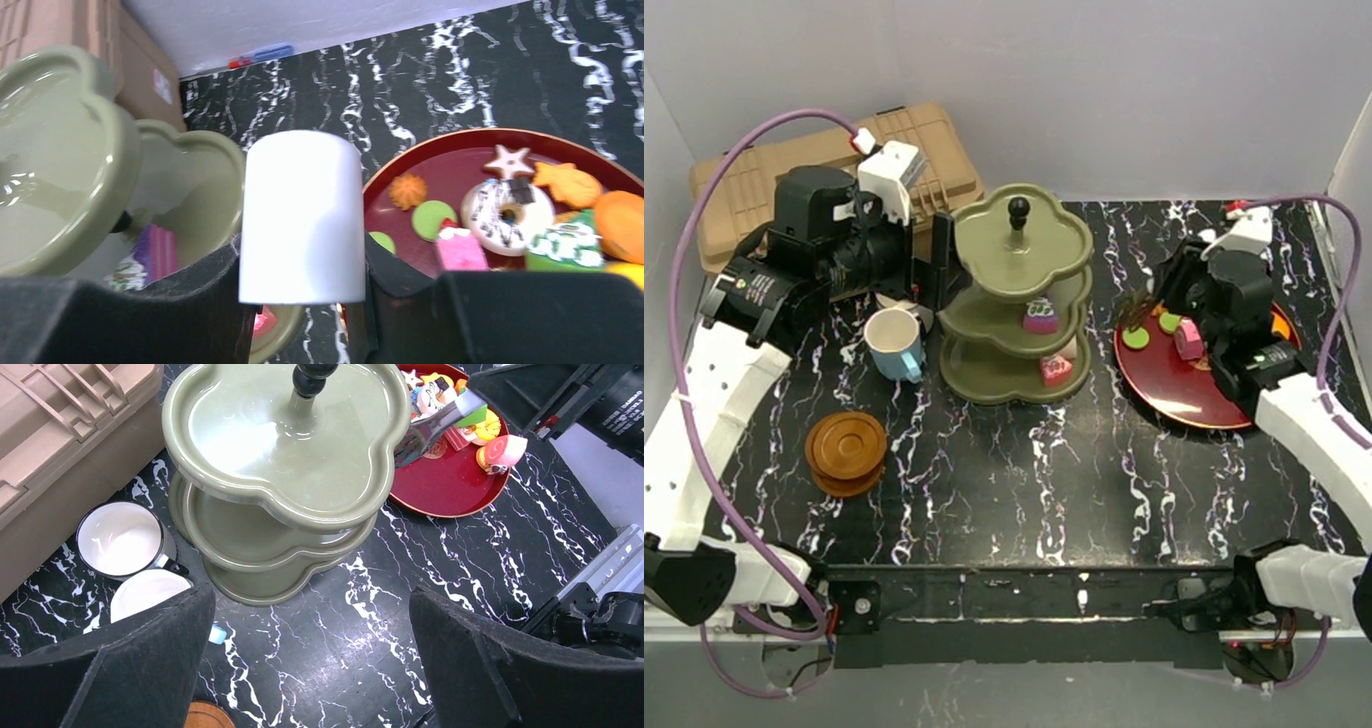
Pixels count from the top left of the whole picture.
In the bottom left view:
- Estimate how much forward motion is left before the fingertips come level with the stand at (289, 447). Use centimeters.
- ~14.4cm
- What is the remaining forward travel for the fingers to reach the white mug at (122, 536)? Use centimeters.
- ~17.1cm
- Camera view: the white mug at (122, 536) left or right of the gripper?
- left
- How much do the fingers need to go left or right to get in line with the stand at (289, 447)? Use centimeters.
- left 1.9cm
